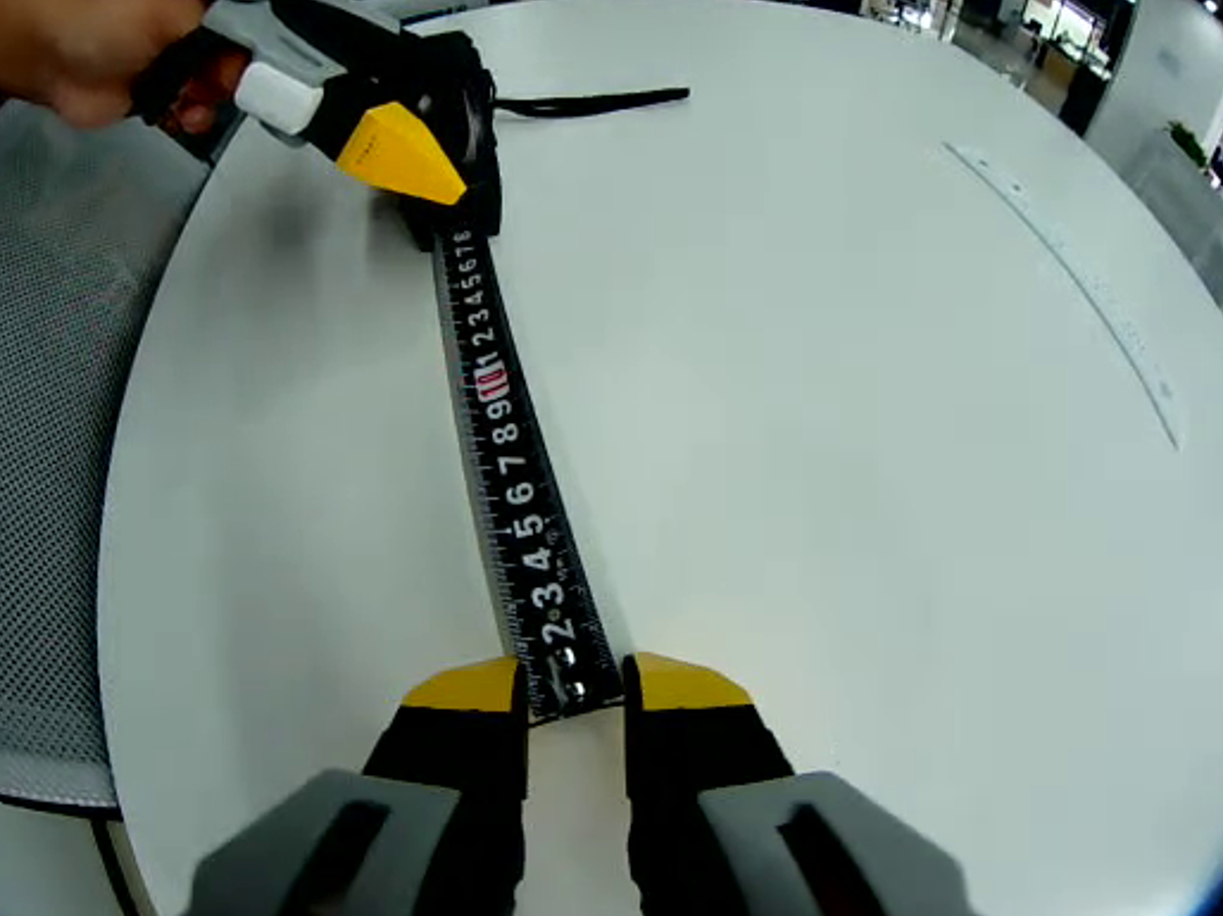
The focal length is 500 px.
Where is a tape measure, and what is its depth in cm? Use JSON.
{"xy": [543, 605], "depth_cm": 11.8}
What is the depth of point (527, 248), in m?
0.205
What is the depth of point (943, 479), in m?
0.147
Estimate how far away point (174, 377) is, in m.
0.179
